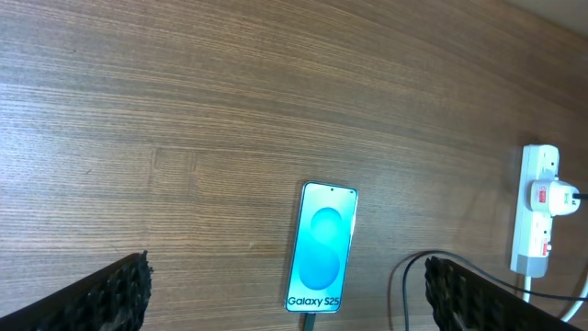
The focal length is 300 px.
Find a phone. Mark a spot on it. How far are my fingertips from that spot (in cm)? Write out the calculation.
Where the fingertips would meet: pixel (291, 271), depth ≈ 9.5 cm
Phone: pixel (329, 200), depth ≈ 34.3 cm
Ahead = object depth − fingertip depth = 34.3 − 9.5 = 24.8 cm
Right of the fingertips ≈ 4.1 cm
Down from the fingertips ≈ 0.6 cm
Straight-line distance = √(ahead² + right² + down²) = √(24.8² + 4.1² + 0.6²) = 25.1 cm
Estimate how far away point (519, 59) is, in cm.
47.5
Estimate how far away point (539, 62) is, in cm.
49.4
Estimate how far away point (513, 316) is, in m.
0.06
